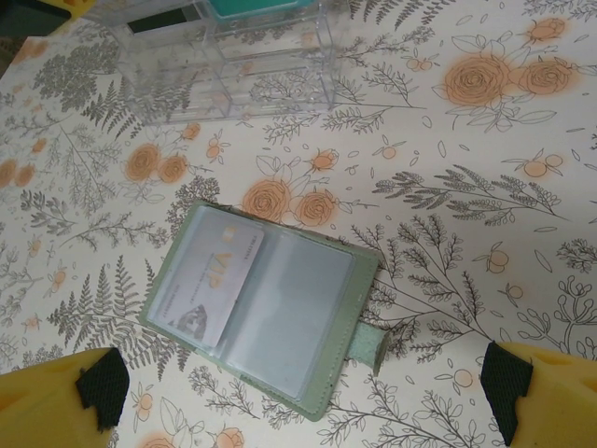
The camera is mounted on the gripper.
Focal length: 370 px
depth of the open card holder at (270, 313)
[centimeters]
23.8 centimeters
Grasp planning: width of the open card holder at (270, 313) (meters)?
0.102 meters
